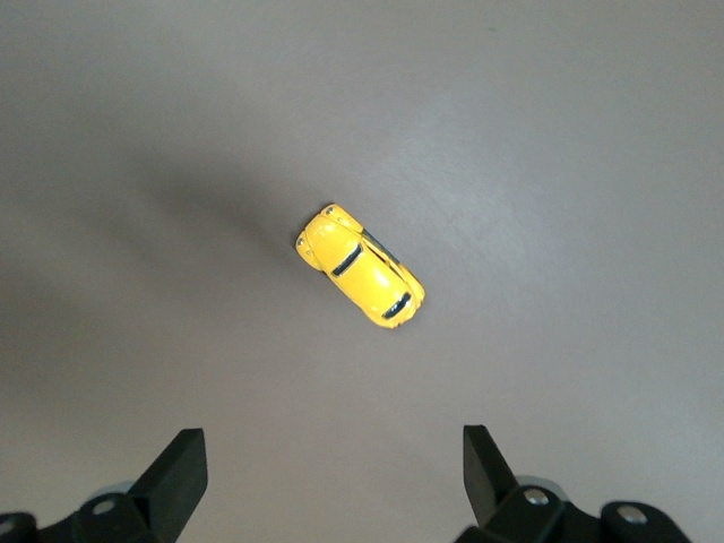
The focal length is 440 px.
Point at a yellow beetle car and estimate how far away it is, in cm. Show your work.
Position in the image: (335, 243)
Opposite edges: (310, 222), (413, 314)
Span in the image = √((413 − 310)² + (314 − 222)²) = 138 px
Real span ≈ 9.7 cm
Depth = focal length × real span ÷ span in the image = 440 × 9.7 ÷ 138 = 30.9 cm
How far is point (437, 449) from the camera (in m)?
0.37
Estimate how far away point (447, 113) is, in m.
0.31
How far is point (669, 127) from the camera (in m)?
0.32
